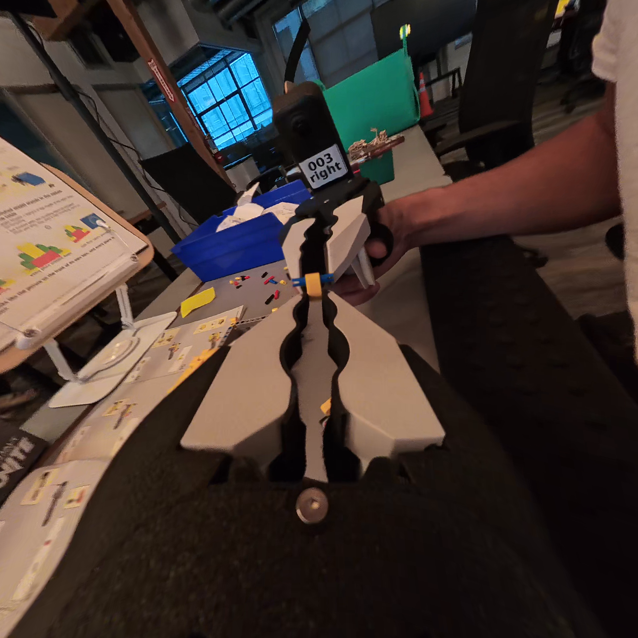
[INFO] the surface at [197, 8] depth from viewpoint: 4.342 m
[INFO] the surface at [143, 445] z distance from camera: 0.063 m
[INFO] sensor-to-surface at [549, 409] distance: 0.162 m
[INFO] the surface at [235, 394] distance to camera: 0.076 m
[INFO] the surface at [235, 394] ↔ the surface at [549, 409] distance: 0.188 m
